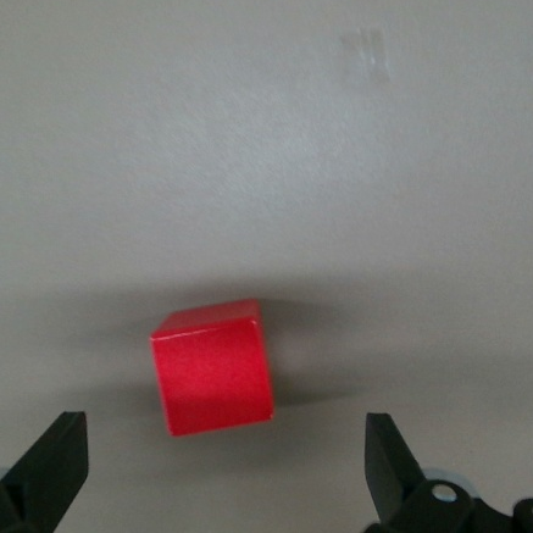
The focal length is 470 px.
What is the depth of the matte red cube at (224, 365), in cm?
21.0
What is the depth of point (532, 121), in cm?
25.3
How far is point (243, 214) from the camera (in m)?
0.254
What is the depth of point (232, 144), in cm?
25.2
